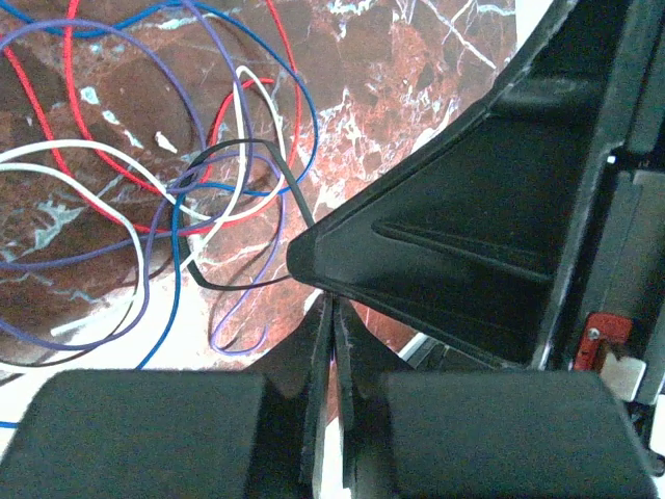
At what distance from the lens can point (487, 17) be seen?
363 mm

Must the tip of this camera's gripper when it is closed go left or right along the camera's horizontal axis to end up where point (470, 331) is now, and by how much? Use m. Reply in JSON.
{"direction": "right", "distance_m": 0.041}

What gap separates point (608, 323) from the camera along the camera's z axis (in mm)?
81

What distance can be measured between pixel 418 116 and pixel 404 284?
21.7cm

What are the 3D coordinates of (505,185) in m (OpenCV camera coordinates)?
(0.041, -0.016, 0.097)

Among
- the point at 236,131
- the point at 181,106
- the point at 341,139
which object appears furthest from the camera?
the point at 341,139

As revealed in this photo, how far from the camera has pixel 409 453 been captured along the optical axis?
0.030 meters

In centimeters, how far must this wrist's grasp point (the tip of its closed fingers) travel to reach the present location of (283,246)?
7.4

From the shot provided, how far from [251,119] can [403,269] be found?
122mm

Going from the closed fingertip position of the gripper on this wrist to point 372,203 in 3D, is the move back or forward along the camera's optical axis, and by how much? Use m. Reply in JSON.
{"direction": "back", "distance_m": 0.037}

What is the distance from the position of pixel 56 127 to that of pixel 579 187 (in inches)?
6.23

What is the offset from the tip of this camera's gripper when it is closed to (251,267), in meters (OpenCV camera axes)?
(-0.035, -0.009, 0.055)

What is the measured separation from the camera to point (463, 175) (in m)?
0.100

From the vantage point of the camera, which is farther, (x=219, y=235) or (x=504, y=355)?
(x=219, y=235)

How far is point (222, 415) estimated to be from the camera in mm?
32

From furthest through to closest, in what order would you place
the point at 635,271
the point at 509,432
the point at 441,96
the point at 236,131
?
the point at 441,96 → the point at 236,131 → the point at 635,271 → the point at 509,432

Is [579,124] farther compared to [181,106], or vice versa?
[181,106]

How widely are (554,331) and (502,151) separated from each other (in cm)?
4.2

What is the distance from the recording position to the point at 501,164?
3.78 inches

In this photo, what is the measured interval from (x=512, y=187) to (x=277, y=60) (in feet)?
0.495

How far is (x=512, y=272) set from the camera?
94 millimetres

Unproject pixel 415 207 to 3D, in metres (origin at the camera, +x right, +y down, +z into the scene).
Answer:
(0.022, -0.012, 0.108)

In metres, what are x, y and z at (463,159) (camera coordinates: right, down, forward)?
(0.032, -0.022, 0.099)

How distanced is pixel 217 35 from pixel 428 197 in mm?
132

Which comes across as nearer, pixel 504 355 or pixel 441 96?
pixel 504 355

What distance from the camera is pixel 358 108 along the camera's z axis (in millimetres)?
251

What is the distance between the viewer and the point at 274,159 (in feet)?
0.682
